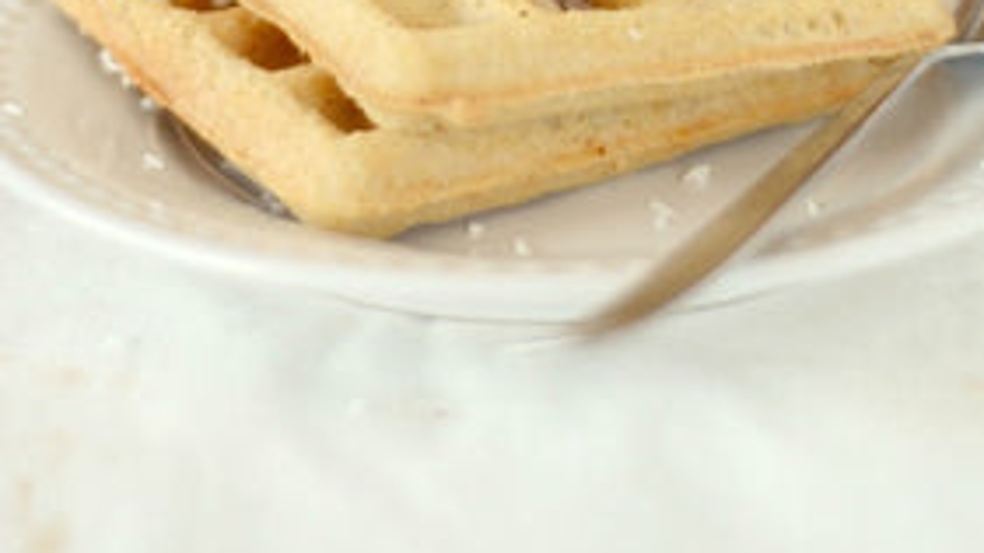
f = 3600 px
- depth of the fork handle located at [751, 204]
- 17.4 in
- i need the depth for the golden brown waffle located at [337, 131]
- 17.7 in
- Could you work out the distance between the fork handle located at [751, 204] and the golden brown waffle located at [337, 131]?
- 2.1 in
